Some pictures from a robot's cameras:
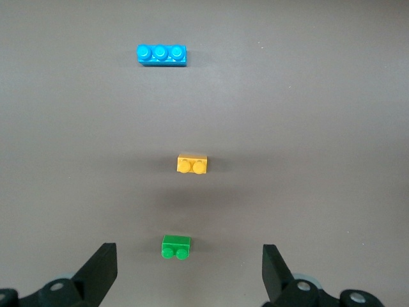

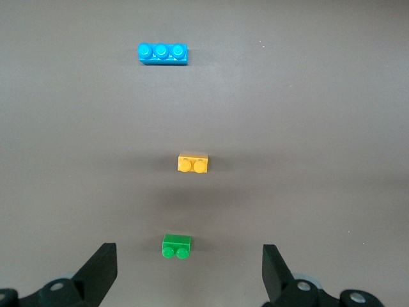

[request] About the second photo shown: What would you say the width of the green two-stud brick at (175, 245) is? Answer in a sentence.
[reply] Width-wise, the green two-stud brick at (175, 245) comes in at 4.6 cm.
